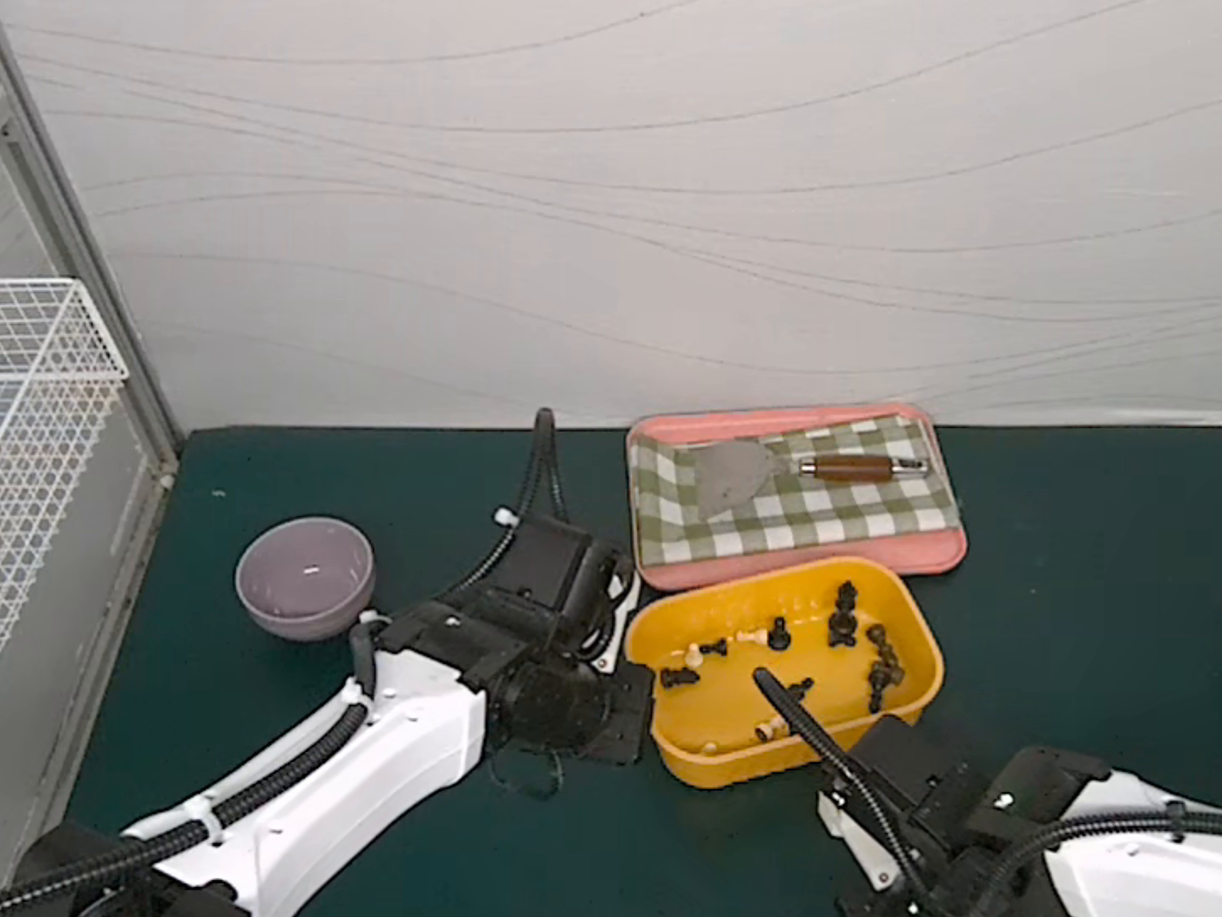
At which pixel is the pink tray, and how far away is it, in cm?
(712, 498), 117.6 cm
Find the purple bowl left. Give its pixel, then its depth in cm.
(309, 577), 107.8 cm
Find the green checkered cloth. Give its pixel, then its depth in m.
(784, 513), 1.169 m
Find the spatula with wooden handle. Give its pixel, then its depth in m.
(727, 472), 1.192 m
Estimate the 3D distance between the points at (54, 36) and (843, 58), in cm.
60.7
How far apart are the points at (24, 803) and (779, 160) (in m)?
0.828
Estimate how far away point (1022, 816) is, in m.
0.623
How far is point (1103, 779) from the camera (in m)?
0.616
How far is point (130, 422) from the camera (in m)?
1.211
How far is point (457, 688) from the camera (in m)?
0.603
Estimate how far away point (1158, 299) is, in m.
1.197
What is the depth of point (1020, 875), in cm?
61.2
